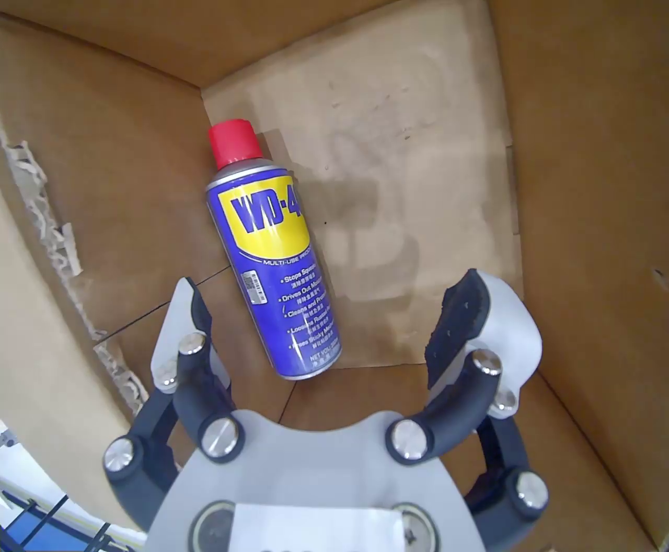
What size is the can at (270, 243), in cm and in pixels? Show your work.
Physical size ≈ 19.8 cm
Endpoints: (223, 122), (320, 373)
Size in the image = √((320 - 223)² + (373 - 122)²) = 269 px
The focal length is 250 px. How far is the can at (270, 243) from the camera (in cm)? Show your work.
Distance = focal length · physical size / size in the image = 250 · 19.8 / 269 = 18.4 cm
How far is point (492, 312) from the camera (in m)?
0.077
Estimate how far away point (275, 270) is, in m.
0.171
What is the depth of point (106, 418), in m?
0.111
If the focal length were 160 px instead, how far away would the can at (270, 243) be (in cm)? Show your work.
Distance = focal length · physical size / size in the image = 160 · 19.8 / 269 = 11.8 cm
